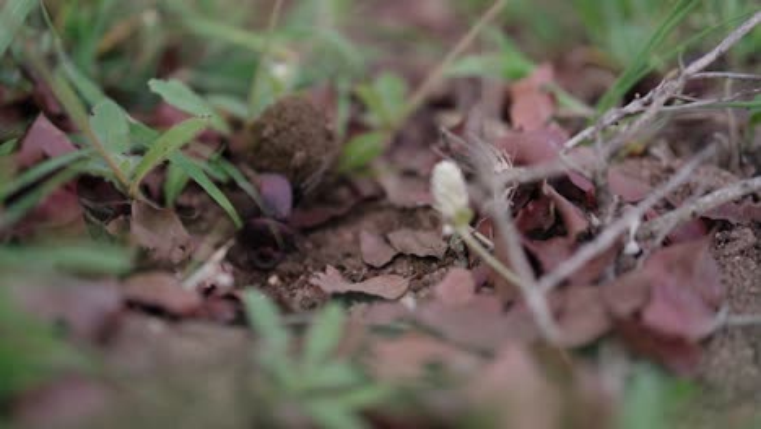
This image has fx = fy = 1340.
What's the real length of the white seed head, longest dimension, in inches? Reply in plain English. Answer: The actual length of the white seed head is close to 0.6 inches.
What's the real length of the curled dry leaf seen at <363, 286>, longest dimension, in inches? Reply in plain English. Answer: The actual length of the curled dry leaf seen at <363, 286> is close to 1.1 inches.
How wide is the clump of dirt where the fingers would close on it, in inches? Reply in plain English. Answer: The clump of dirt is approximately 1.1 inches in width.
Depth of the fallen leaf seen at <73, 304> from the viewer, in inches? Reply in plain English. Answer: The range from the camera to the fallen leaf seen at <73, 304> is 11.7 inches.
